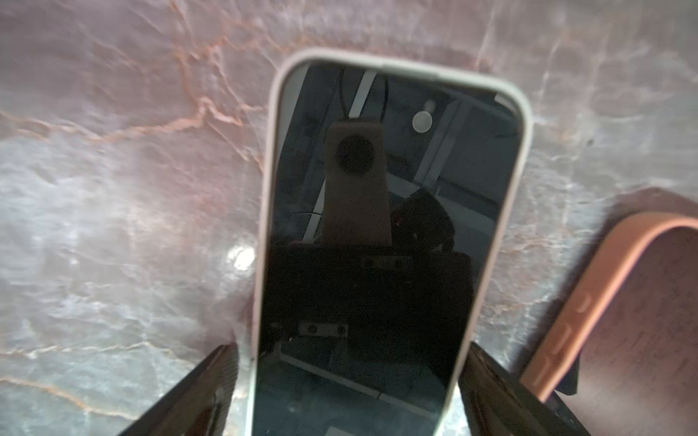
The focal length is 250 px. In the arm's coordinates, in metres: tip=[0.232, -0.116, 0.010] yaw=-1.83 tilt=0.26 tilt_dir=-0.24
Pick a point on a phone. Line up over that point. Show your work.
Phone: at (376, 117)
Where the gripper would land: (346, 354)
Offset right in the image ≈ 0.010 m
Offset up in the image ≈ 0.080 m
Image right, in the arm's axes = (cos(yaw), sin(yaw)) = (cos(-1.83), sin(-1.83)) = (-0.256, -0.967)
Image up, in the arm's axes = (-sin(yaw), cos(yaw)) = (0.967, -0.256)
Move = offset right × image right + offset up × image up = 0.010 × (-0.256, -0.967) + 0.080 × (0.967, -0.256) = (0.075, -0.030) m
New position = tip + move = (0.232, -0.116) + (0.075, -0.030) = (0.307, -0.146) m
Distance to move = √(0.075² + (-0.030)²) = 0.081 m
Lined up already (within 0.02 m)? 0.081 ≥ 0.02, so no
